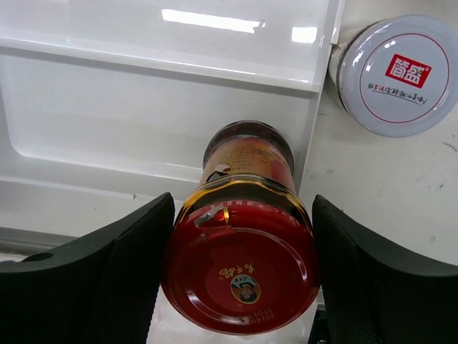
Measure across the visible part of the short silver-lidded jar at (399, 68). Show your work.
Physical span ≈ 6.1 cm
Edge pixels: (376, 23), (429, 128)
Span in the image = √((429 - 376)² + (128 - 23)²) = 118 px
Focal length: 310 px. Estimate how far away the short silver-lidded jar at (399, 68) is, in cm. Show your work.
Depth = focal length · physical span / span in the image = 310 · 6.1 / 118 = 16.0 cm
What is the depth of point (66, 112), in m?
0.269
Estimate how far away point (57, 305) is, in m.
0.060
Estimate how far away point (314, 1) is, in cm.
22.7
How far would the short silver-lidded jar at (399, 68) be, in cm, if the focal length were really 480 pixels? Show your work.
Depth = focal length · physical span / span in the image = 480 · 6.1 / 118 = 24.8 cm
